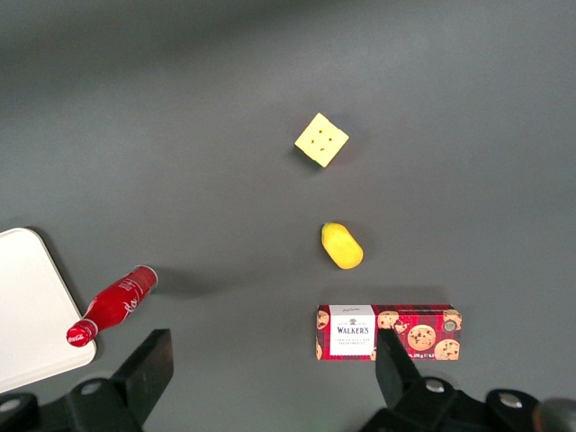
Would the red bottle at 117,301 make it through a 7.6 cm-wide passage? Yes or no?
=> yes
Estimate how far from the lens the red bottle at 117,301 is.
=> 0.488 m
